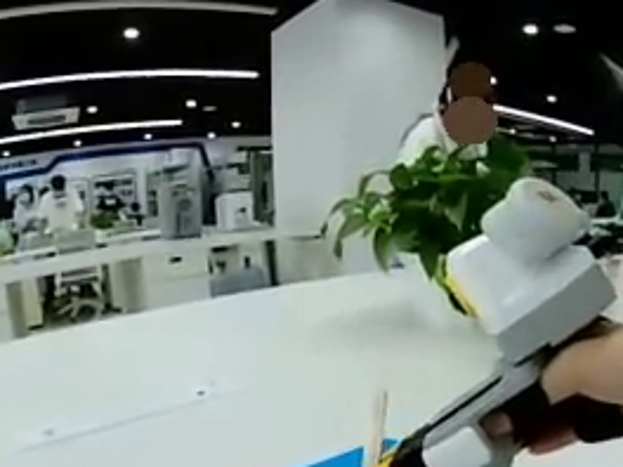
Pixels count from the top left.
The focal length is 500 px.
**Question:** distance the potted plant at <423, 199> and the point at <76, 76>
**Answer:** Between the potted plant at <423, 199> and the point at <76, 76>, the distance is 4.95 m.

**Question:** Need the farther of the potted plant at <423, 199> and the point at <385, 79> from the camera.
**Answer:** In this photo, of the potted plant at <423, 199> and the point at <385, 79>, the more distant one is the point at <385, 79>.

**Question:** How far back from the lens is the point at <76, 76>?
**Answer:** The camera depth at the point at <76, 76> is 4.62 m.

**Question:** Figure out whether the point at <197, 296> or the point at <395, 461> is nearer the camera.
**Answer:** Checking the point at <395, 461> against the point at <197, 296>, the one with less depth is the point at <395, 461>.

